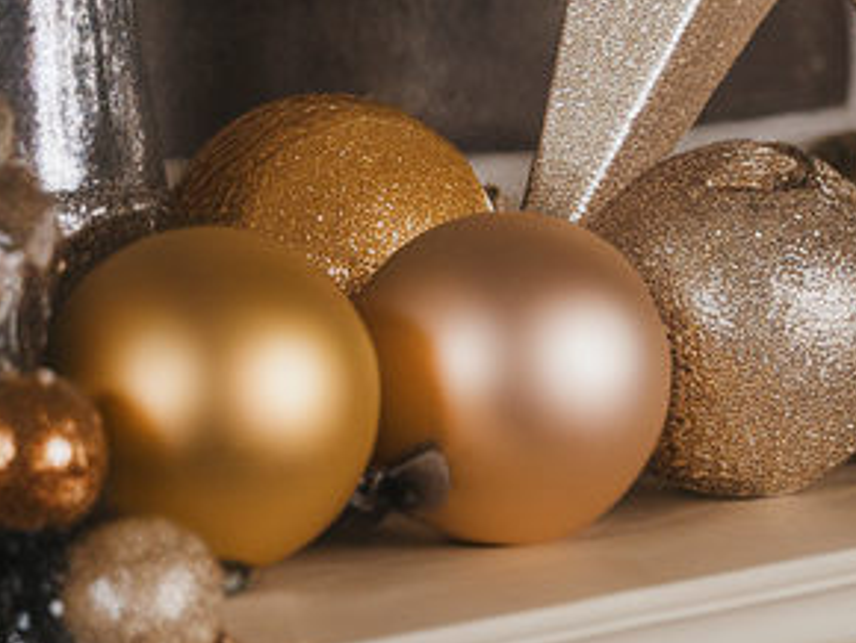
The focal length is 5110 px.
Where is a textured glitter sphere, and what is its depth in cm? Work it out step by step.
Pixel: (763, 311)
Edges: (724, 146), (804, 488)
Apparent span = √((804 − 724)² + (488 − 146)²) = 351 px
Physical span ≈ 8.5 cm
Depth = focal length × physical span / apparent span = 5110 × 8.5 / 351 = 123.7 cm
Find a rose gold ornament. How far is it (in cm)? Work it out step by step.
Pixel: (520, 373)
Edges: (464, 222), (577, 532)
Apparent span = √((577 − 464)² + (532 − 222)²) = 330 px
Physical span ≈ 7.5 cm
Depth = focal length × physical span / apparent span = 5110 × 7.5 / 330 = 116.1 cm
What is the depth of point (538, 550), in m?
1.19
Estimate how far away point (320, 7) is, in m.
1.43
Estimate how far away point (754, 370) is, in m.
1.22
